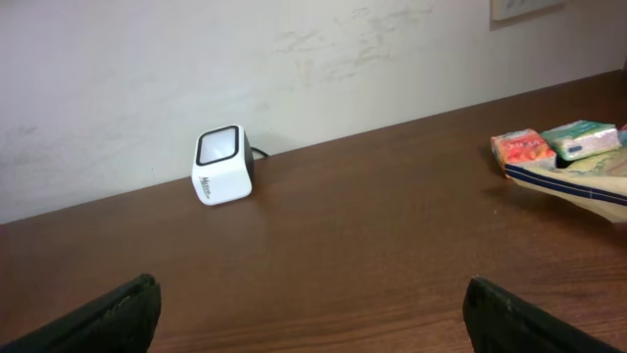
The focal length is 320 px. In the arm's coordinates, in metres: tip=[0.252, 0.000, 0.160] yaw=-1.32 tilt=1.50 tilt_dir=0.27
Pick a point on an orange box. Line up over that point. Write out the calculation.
Orange box: pixel (518, 147)
Where the gripper would land: below the image
Error right in the image ≈ 0.227 m
Error up in the image ≈ 0.296 m
Image right, in the arm's axes = (cos(yaw), sin(yaw)) = (cos(-1.32), sin(-1.32)) = (0.248, -0.969)
Image up, in the arm's axes = (-sin(yaw), cos(yaw)) = (0.969, 0.248)
Move = error right × image right + error up × image up = 0.227 × (0.248, -0.969) + 0.296 × (0.969, 0.248) = (0.343, -0.147) m
Target = tip + move = (0.252, 0.000) + (0.343, -0.147) = (0.595, -0.147) m
Distance to move = √(0.343² + (-0.147)²) = 0.373 m
Lined up to begin with (within 0.02 m)? 0.373 ≥ 0.02, so no
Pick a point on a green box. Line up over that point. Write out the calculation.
Green box: pixel (580, 139)
Where the gripper would land: below the image
Error right in the image ≈ 0.269 m
Error up in the image ≈ 0.257 m
Image right, in the arm's axes = (cos(yaw), sin(yaw)) = (cos(-1.32), sin(-1.32)) = (0.248, -0.969)
Image up, in the arm's axes = (-sin(yaw), cos(yaw)) = (0.969, 0.248)
Move = error right × image right + error up × image up = 0.269 × (0.248, -0.969) + 0.257 × (0.969, 0.248) = (0.316, -0.197) m
Target = tip + move = (0.252, 0.000) + (0.316, -0.197) = (0.568, -0.197) m
Distance to move = √(0.316² + (-0.197)²) = 0.372 m
Lined up to begin with (within 0.02 m)? 0.372 ≥ 0.02, so no
